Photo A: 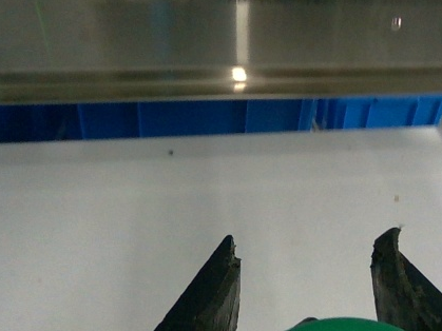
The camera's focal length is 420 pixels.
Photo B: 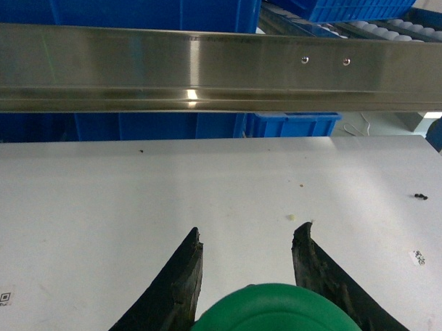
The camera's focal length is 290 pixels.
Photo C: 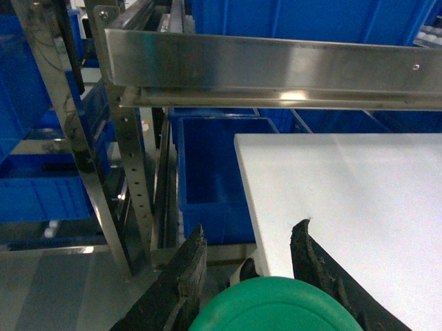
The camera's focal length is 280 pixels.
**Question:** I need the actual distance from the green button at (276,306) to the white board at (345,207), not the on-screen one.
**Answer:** 38.9 cm

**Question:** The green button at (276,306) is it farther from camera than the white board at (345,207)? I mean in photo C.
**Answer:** no

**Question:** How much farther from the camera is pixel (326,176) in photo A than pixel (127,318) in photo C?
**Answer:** 37.7 cm

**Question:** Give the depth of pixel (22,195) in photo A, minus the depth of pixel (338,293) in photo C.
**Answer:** 36.5 cm

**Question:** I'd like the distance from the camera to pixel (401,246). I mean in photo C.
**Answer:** 37.7 cm

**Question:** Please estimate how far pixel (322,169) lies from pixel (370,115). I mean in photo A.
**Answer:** 70.7 cm

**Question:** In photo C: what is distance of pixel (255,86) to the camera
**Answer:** 37.9 cm

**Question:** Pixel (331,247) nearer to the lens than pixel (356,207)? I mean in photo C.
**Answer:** yes

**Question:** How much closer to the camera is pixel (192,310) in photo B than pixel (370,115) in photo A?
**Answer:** 99.4 cm

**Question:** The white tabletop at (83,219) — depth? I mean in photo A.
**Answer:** 40.8 cm

